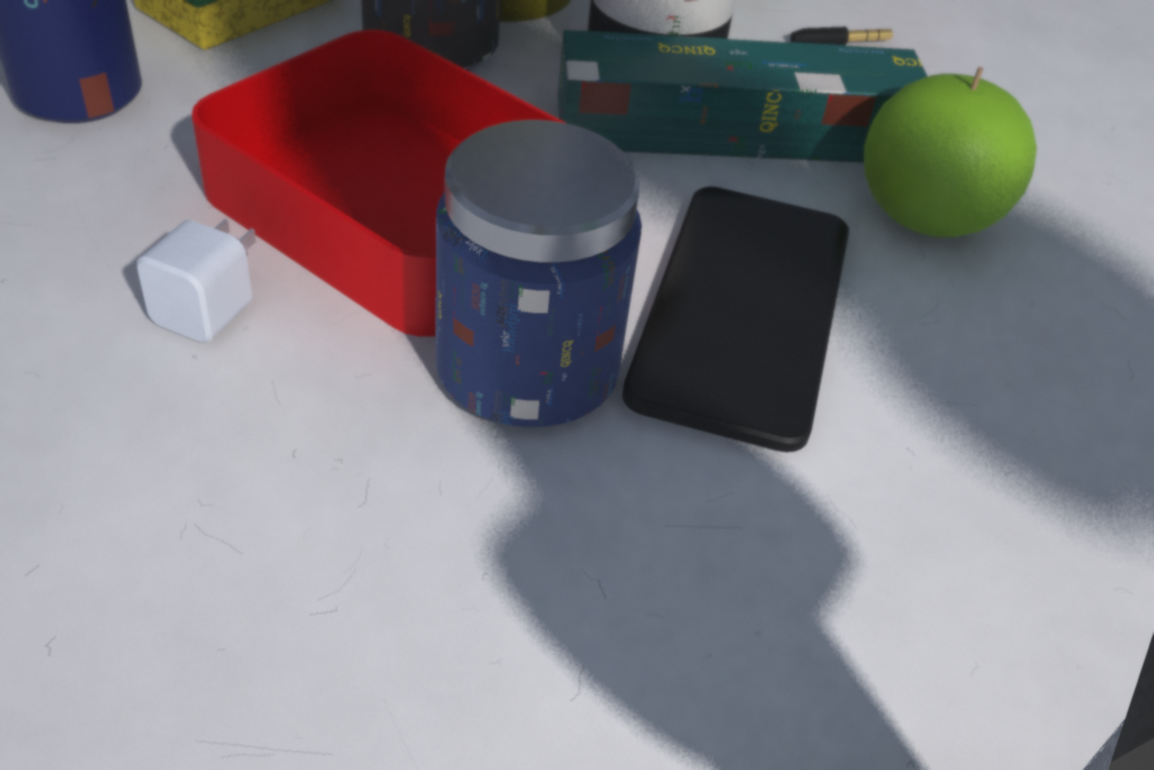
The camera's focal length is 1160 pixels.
Along the camera's viewing axis, the plug at [838, 35] is 0.67m out.
Along the camera's viewing axis, the phone at [741, 320] is 0.49m out.
Along the camera's viewing axis, the jar at [535, 270] is 0.39m out.
Along the camera's viewing axis, the tray at [355, 156] is 0.55m out.
Along the camera's viewing axis, the spot at pixel [339, 708] is 0.35m out.
Along the camera's viewing axis, the spot at pixel [219, 37] is 0.62m out.
The camera is separated from the spot at pixel [437, 20] by 0.59m.
Of the spot at pixel [330, 643] and the spot at pixel [709, 374], nearest the camera position is the spot at pixel [330, 643].
